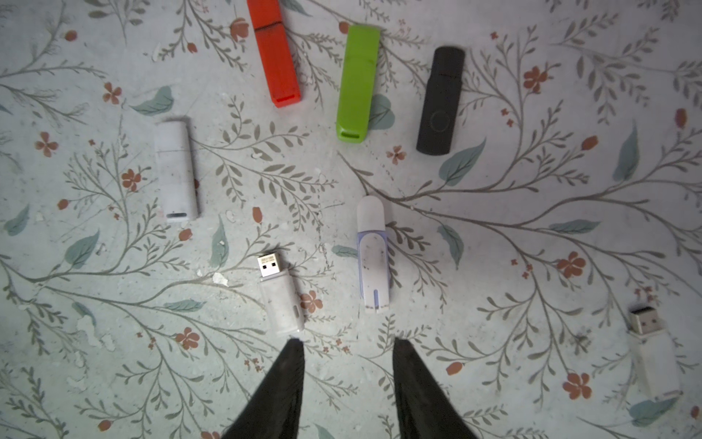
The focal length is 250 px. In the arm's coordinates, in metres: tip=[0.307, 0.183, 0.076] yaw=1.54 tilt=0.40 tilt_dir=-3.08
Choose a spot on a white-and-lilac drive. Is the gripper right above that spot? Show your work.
White-and-lilac drive: pixel (373, 255)
Going straight down, the gripper lands at: (353, 291)
Error right in the picture: about 0.012 m
Error up in the picture: about 0.025 m
Picture right, in the arm's axes = (cos(yaw), sin(yaw)) = (cos(1.54), sin(1.54)) = (0.031, 1.000)
Picture up, in the arm's axes = (-sin(yaw), cos(yaw)) = (-1.000, 0.031)
Move = error right * picture right + error up * picture up = 0.012 * (0.031, 1.000) + 0.025 * (-1.000, 0.031) = (-0.025, 0.013) m
Target = tip + move = (0.307, 0.183) + (-0.025, 0.013) = (0.282, 0.196) m
Length of the move = sqrt((-0.025)^2 + 0.013^2) = 0.028 m
Lined up (within 0.02 m)? 0.028 >= 0.02, so no
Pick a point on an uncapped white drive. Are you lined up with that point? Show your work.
Uncapped white drive: pixel (278, 293)
Going straight down, the gripper lands at: (353, 291)
Error right in the picture: about -0.046 m
Error up in the picture: about 0.002 m
Picture right, in the arm's axes = (cos(yaw), sin(yaw)) = (cos(1.54), sin(1.54)) = (0.031, 1.000)
Picture up, in the arm's axes = (-sin(yaw), cos(yaw)) = (-1.000, 0.031)
Move = error right * picture right + error up * picture up = -0.046 * (0.031, 1.000) + 0.002 * (-1.000, 0.031) = (-0.003, -0.046) m
Target = tip + move = (0.307, 0.183) + (-0.003, -0.046) = (0.304, 0.137) m
Length of the move = sqrt((-0.003)^2 + (-0.046)^2) = 0.046 m
Lined up (within 0.02 m)? 0.046 >= 0.02, so no
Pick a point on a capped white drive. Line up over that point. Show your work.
Capped white drive: pixel (176, 171)
Going straight down, the gripper lands at: (353, 291)
Error right in the picture: about -0.110 m
Error up in the picture: about 0.073 m
Picture right, in the arm's axes = (cos(yaw), sin(yaw)) = (cos(1.54), sin(1.54)) = (0.031, 1.000)
Picture up, in the arm's axes = (-sin(yaw), cos(yaw)) = (-1.000, 0.031)
Move = error right * picture right + error up * picture up = -0.110 * (0.031, 1.000) + 0.073 * (-1.000, 0.031) = (-0.076, -0.108) m
Target = tip + move = (0.307, 0.183) + (-0.076, -0.108) = (0.231, 0.075) m
Length of the move = sqrt((-0.076)^2 + (-0.108)^2) = 0.132 m
Lined up to begin with (within 0.02 m)? 0.132 >= 0.02, so no
